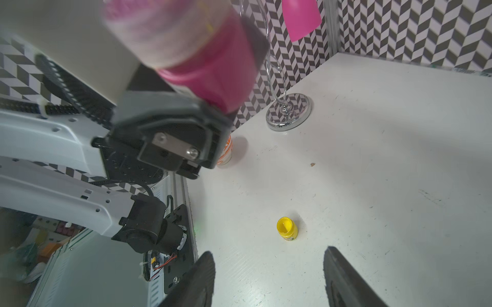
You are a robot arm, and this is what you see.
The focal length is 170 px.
the paint jar at (286, 226) distance from fingertips: 23.0 centimeters
